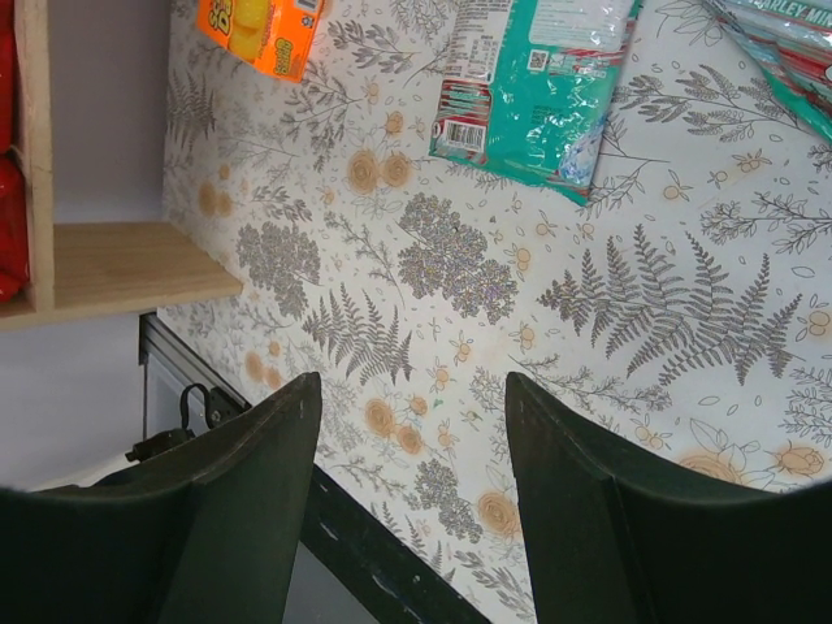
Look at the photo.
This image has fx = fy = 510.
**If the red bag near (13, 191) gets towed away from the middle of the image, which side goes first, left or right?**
left

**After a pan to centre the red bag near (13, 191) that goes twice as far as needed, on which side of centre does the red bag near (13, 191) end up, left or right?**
right

